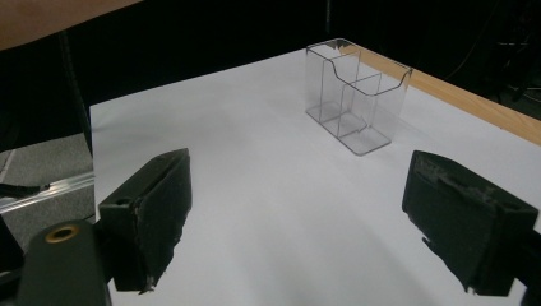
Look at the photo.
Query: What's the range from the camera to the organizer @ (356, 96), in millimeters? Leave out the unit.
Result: 307
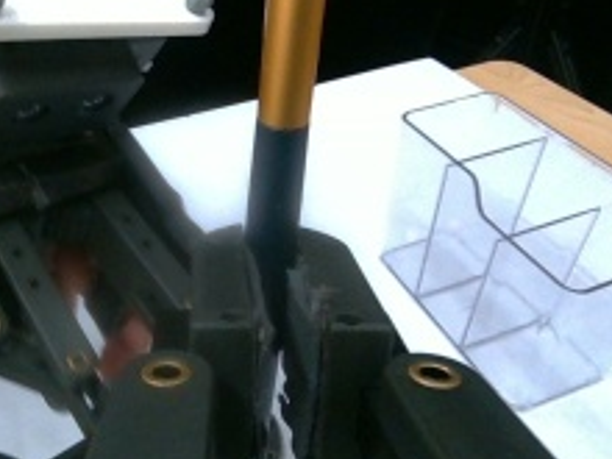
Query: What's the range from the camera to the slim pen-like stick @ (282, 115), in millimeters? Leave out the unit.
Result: 84
